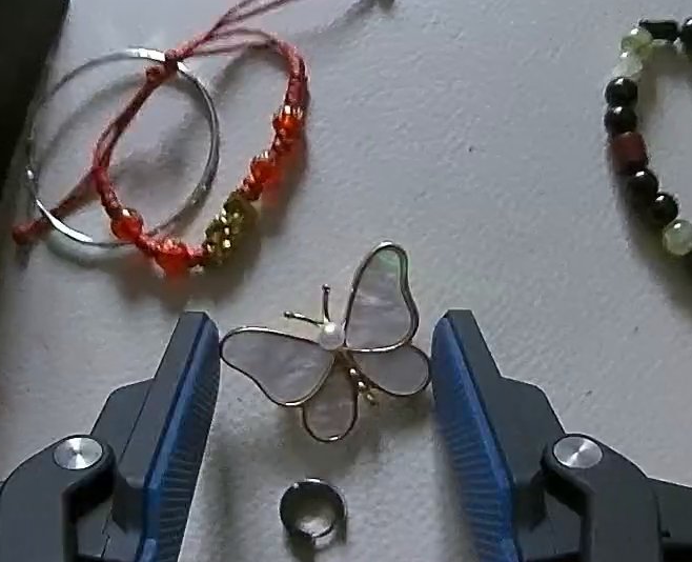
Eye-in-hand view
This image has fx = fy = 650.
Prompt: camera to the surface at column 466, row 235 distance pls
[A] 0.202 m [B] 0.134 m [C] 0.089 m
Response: B

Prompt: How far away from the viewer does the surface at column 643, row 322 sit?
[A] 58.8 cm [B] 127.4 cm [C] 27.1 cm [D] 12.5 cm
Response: D

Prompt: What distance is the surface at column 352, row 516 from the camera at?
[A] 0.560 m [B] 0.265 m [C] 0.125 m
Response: C

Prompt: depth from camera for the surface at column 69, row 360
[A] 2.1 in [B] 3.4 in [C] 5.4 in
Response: C

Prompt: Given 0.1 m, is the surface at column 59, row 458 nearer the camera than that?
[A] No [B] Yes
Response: B

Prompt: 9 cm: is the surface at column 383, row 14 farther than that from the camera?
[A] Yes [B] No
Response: A

